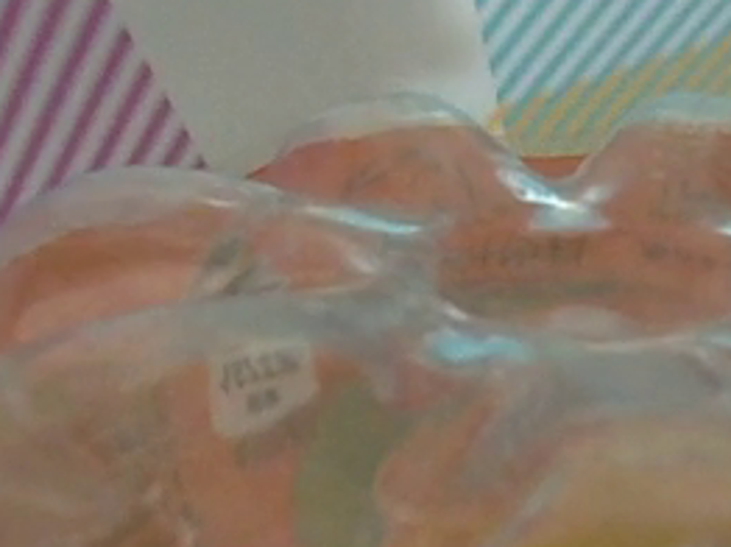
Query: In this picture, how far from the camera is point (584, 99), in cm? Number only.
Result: 34.2
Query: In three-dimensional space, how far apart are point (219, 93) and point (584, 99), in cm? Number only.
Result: 11.1
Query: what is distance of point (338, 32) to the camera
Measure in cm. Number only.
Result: 30.5
